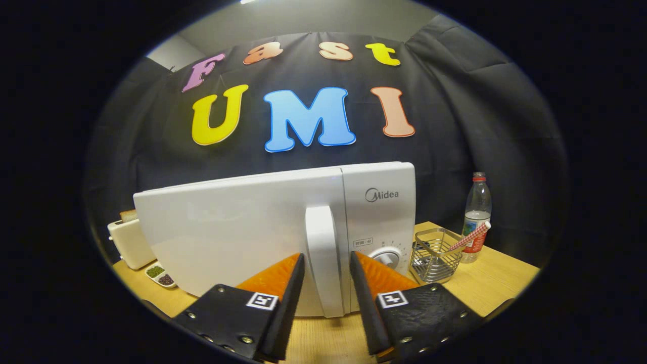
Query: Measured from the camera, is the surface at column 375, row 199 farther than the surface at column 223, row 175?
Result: No.
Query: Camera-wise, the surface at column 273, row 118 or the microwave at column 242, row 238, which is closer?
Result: The microwave at column 242, row 238.
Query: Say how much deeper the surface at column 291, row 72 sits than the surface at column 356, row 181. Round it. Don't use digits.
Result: Forty-two centimetres.
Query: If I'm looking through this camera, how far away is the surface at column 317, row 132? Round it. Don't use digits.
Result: Fifty-seven centimetres.
